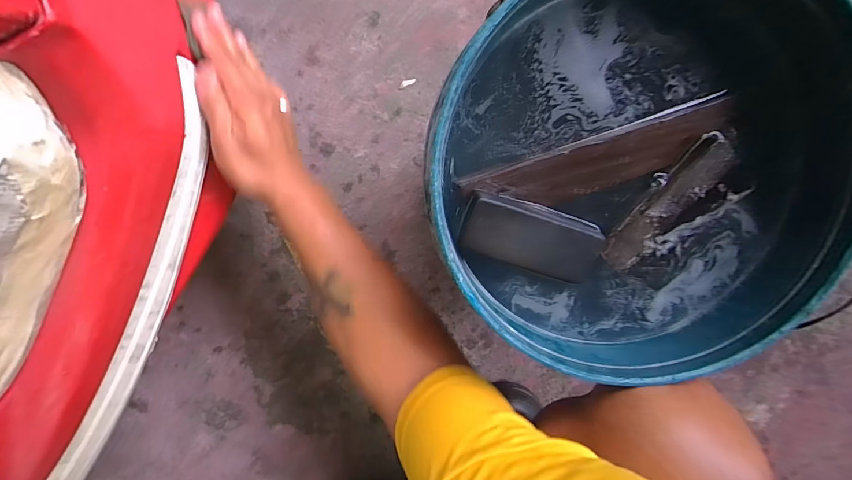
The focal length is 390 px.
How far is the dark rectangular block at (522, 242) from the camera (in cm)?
31.0
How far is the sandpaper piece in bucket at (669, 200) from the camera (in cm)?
31.8
